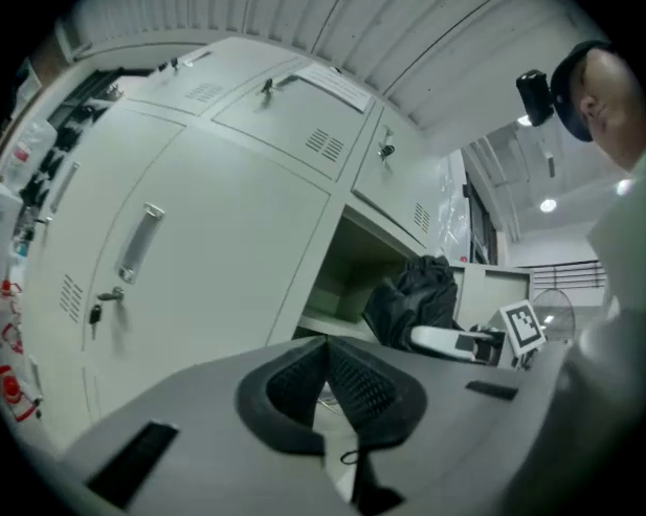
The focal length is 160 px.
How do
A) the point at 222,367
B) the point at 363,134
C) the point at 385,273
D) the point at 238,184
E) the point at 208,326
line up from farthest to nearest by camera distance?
1. the point at 385,273
2. the point at 363,134
3. the point at 238,184
4. the point at 208,326
5. the point at 222,367

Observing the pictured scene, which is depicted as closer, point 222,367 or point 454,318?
point 222,367

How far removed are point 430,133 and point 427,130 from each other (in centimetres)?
9.4

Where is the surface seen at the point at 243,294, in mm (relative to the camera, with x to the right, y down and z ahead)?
(-104, 48, 192)

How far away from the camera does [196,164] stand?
0.586 feet

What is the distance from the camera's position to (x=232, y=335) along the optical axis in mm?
179

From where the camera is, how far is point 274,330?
0.203 metres

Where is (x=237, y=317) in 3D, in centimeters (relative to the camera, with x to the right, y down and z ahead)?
(-11.2, 7.8, 18.5)

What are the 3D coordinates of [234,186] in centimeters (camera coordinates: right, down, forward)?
(-12.8, -10.3, 20.0)

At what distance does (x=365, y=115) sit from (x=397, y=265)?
450 millimetres

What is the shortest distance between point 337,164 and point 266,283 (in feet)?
0.805

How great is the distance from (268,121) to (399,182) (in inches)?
12.12

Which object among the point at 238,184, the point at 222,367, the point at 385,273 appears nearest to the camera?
the point at 222,367

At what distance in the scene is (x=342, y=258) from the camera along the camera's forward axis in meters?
0.668

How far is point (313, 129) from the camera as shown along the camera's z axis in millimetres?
265

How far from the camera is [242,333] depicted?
18.5 cm

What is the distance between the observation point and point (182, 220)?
168mm

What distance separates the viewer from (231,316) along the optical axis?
0.182 metres

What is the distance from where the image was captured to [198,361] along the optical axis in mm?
154

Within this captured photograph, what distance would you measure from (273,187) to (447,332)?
0.298 metres

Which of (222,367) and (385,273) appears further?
(385,273)

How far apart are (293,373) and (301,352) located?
14 mm

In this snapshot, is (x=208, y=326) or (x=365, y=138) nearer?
(x=208, y=326)
